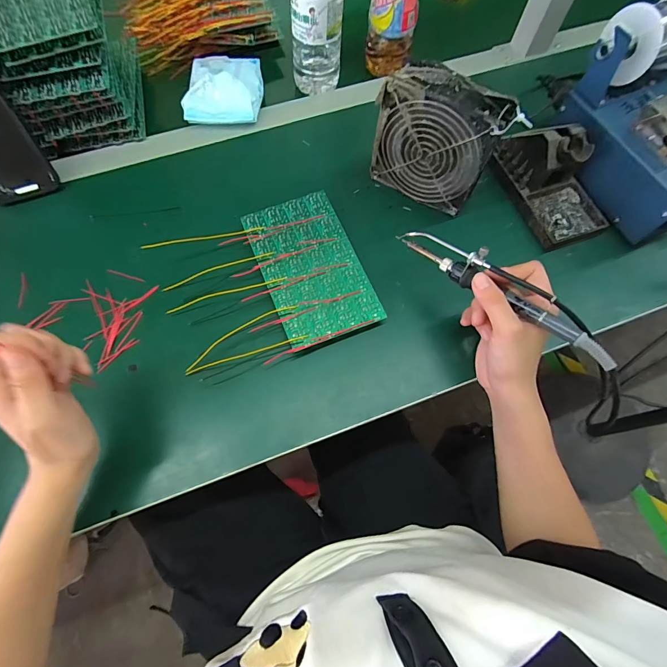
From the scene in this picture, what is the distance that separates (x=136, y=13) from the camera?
52.6 centimetres

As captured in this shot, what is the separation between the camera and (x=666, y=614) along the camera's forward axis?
0.22 meters

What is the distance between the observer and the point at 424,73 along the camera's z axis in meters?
0.35

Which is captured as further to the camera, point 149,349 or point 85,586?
point 85,586

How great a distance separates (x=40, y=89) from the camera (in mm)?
392

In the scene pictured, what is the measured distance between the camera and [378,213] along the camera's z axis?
1.467 ft

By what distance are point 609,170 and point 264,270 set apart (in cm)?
39.7

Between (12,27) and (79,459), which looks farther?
(12,27)

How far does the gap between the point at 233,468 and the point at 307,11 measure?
51.5 cm

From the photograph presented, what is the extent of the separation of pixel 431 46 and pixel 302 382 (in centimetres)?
94.5

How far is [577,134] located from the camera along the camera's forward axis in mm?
394

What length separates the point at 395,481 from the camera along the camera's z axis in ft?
1.75

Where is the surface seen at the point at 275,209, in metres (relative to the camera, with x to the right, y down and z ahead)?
(-0.067, -0.141, 0.415)

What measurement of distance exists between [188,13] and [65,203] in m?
0.33

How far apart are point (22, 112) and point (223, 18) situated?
28.7cm

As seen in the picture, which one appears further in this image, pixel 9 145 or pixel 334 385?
pixel 9 145

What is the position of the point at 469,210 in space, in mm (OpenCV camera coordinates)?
(161, -146, 436)

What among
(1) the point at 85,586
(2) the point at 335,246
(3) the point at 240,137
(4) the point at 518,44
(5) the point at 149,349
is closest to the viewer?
(5) the point at 149,349

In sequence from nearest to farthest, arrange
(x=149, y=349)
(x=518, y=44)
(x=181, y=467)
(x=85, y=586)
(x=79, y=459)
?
(x=79, y=459) < (x=181, y=467) < (x=149, y=349) < (x=518, y=44) < (x=85, y=586)

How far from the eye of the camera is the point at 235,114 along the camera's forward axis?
1.534 feet

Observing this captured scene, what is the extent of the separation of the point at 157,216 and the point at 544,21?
0.57 meters

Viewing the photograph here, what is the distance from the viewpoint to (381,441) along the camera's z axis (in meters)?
0.58

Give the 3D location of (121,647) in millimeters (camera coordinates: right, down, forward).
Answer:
(-523, 774, 848)
